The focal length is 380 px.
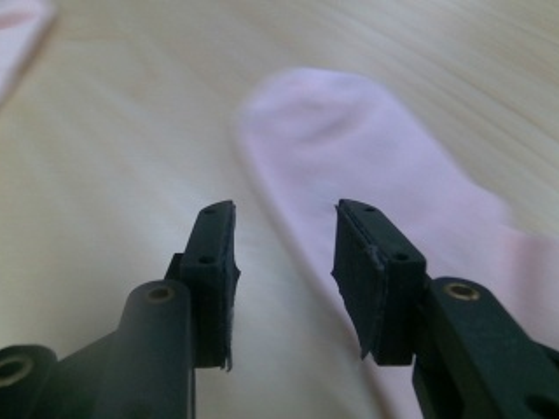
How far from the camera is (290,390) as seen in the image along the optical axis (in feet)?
0.387

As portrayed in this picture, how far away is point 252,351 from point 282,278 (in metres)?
0.027

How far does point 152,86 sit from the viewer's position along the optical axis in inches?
7.16

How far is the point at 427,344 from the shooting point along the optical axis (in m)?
0.071

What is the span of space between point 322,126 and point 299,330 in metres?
0.091

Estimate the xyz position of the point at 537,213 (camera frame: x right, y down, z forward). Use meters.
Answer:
(0.100, 0.002, 0.154)

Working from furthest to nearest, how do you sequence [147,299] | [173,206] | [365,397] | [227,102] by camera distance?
[227,102] → [173,206] → [365,397] → [147,299]

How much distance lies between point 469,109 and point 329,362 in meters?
0.133

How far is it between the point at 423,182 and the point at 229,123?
0.087 meters

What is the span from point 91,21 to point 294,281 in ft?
0.609

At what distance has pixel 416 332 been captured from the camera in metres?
0.075

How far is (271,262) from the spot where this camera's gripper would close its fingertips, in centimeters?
2.9

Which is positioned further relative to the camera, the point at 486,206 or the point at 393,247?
the point at 486,206

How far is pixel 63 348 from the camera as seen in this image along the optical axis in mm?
120

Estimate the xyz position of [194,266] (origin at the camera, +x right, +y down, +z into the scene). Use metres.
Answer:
(-0.016, 0.011, 0.070)

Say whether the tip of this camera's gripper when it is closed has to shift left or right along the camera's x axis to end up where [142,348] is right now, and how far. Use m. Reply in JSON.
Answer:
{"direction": "left", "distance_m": 0.021}

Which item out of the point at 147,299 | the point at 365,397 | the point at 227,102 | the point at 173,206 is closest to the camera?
the point at 147,299

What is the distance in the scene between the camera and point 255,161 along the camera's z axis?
161 mm

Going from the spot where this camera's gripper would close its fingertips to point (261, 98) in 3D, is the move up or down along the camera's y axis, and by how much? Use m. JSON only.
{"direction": "up", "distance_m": 0.059}

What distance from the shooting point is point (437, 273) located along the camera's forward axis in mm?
140

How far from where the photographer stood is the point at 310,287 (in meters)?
0.135

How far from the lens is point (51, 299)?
12.8 centimetres

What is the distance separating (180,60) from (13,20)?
0.108 metres

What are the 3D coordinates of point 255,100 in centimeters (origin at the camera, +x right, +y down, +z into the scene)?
(-1.1, -5.2, 17.9)

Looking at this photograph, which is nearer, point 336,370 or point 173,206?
point 336,370

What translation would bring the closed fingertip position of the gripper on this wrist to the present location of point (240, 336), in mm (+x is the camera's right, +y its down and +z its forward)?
(-14, 36, 12)
